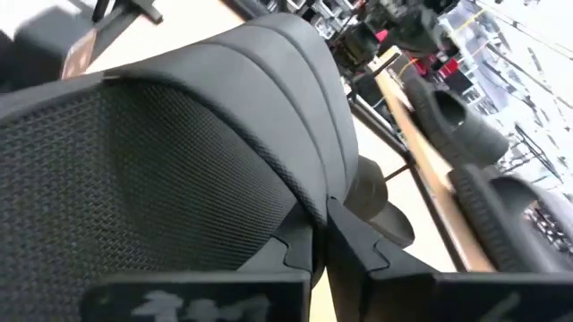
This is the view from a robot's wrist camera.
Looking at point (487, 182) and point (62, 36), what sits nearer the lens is point (62, 36).
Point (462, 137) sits 32.0 centimeters from the camera.
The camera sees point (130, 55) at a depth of 27.8 centimeters.
